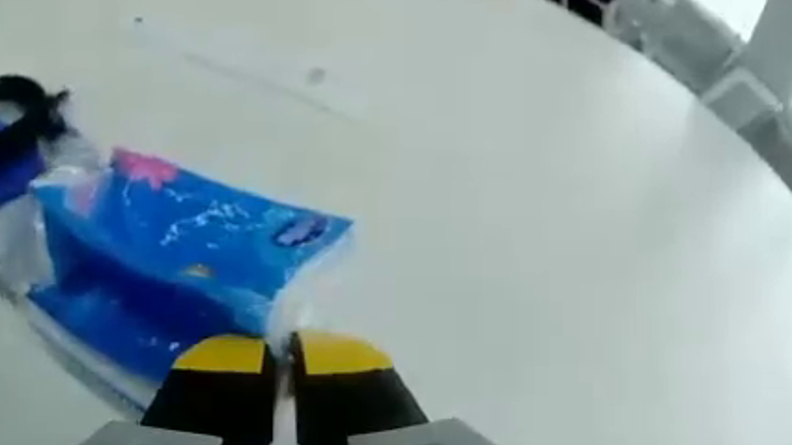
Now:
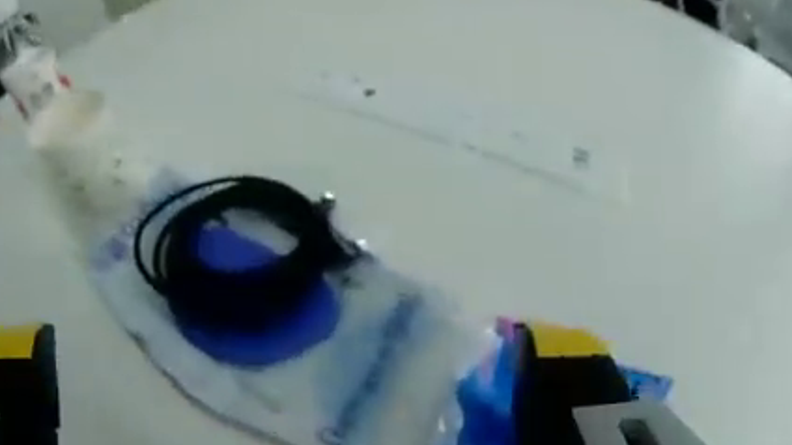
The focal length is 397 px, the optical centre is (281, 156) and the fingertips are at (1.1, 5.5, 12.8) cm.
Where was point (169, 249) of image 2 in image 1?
out of view
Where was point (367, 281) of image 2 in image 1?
[66, 150]
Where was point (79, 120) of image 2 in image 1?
out of view
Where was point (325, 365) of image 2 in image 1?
[17, 210]
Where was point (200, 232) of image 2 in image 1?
out of view
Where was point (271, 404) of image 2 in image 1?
out of view
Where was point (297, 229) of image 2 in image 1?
[27, 109]
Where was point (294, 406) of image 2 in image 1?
out of view
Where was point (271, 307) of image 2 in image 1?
out of view
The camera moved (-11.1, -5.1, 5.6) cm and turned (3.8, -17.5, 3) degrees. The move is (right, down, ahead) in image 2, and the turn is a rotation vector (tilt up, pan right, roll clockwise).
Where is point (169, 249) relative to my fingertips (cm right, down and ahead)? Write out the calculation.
Same point in image 1: out of view, so can't triangulate
Estimated depth ~ 23.2 cm
Right of the camera ~ -6.9 cm
Down from the camera ~ 5.7 cm
Offset = (right, down, depth) - fingertips = (-6.9, 5.7, 23.2) - (1.1, 5.5, 12.8) = (-8.0, 0.2, 10.4) cm
Would the fingertips close on that exact spot? no
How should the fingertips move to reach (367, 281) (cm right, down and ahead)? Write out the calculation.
Same point in image 1: (66, 150)
Lens distortion: too large to triangulate
Estimated depth ~ 20.9 cm
Right of the camera ~ 4.8 cm
Down from the camera ~ 6.9 cm
Offset = (right, down, depth) - fingertips = (4.8, 6.9, 20.9) - (1.1, 5.5, 12.8) = (3.7, 1.4, 8.1) cm
Would the fingertips close on that exact spot? no
